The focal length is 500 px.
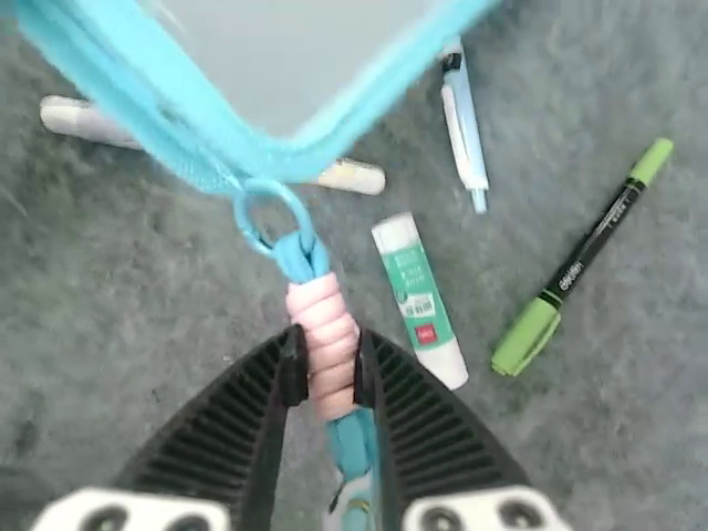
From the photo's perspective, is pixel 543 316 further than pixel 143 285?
Yes

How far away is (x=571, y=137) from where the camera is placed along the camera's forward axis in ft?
0.81

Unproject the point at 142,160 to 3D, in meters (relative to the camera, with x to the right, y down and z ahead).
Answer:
(-0.095, -0.045, 0.214)

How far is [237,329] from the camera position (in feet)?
0.75

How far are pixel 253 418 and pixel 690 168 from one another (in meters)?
0.26

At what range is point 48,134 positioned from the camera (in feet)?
0.68

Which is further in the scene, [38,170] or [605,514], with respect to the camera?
[605,514]

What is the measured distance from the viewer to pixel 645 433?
0.27 meters

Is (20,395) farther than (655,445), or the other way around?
(655,445)

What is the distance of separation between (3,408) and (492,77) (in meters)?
0.27

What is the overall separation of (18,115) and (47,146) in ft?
0.05

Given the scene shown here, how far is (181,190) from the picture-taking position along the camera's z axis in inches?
8.55

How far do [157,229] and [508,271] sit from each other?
165 millimetres

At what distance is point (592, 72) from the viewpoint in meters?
0.24

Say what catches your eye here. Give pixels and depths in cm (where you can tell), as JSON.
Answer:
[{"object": "blue pen", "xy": [464, 123], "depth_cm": 22.7}, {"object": "pouch", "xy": [278, 61]}, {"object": "glue stick", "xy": [419, 300], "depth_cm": 22.9}, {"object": "grey counter", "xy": [631, 444], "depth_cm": 26.7}, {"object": "green marker", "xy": [581, 260], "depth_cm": 24.8}, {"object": "white pen", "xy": [83, 121], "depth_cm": 20.1}]

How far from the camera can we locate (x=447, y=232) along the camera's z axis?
0.24 meters

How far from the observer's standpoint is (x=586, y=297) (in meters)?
0.26

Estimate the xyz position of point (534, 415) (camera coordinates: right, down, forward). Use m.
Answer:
(0.087, 0.077, 0.256)
